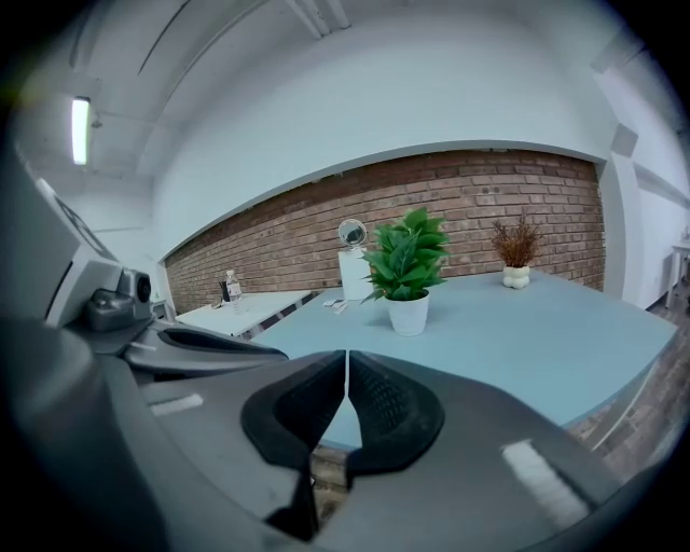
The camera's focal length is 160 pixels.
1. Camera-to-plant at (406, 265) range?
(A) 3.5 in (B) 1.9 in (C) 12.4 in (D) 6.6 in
(C)
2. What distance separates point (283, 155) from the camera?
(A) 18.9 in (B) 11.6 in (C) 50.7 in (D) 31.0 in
(D)
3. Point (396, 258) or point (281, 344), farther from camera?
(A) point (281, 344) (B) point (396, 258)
(A)
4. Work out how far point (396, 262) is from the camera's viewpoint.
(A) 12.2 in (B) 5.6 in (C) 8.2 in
(A)
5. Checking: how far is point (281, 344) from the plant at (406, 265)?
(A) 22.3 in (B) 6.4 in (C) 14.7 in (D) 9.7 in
(C)
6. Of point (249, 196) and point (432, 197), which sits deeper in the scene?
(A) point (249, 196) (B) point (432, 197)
(A)
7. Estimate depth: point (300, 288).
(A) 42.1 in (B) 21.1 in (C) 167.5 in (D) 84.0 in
(A)
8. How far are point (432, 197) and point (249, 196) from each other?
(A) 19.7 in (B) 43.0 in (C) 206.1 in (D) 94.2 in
(B)
